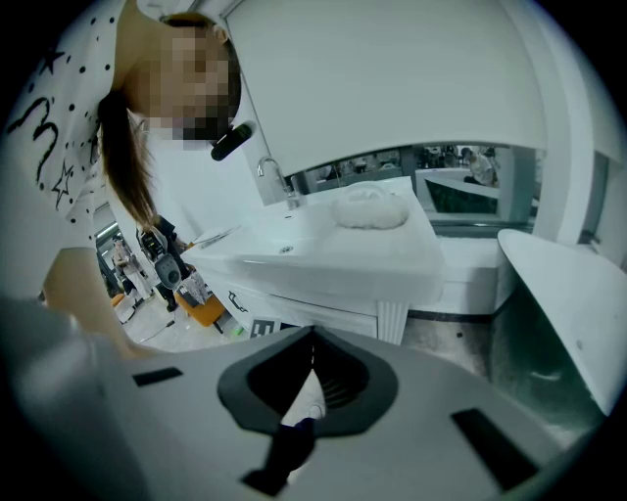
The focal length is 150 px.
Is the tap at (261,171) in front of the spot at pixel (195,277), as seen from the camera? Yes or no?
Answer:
Yes.
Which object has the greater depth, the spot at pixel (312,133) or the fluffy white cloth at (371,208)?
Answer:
The spot at pixel (312,133).
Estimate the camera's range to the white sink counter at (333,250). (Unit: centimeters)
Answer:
Around 25.4 centimeters.
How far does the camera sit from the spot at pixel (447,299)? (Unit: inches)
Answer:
Around 24.9 inches.
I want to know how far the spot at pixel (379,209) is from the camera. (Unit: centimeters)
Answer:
Around 27.1 centimeters.
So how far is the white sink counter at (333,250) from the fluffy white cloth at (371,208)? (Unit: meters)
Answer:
Around 0.120 meters.
